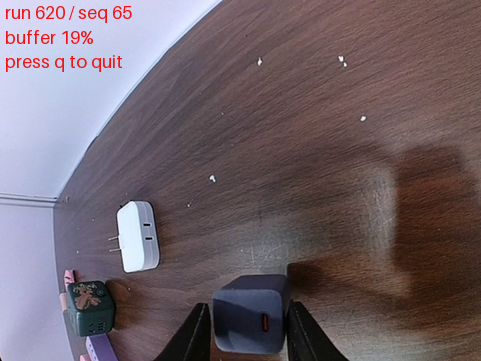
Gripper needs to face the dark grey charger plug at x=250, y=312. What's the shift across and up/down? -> right: 0.1 cm, up: 1.4 cm
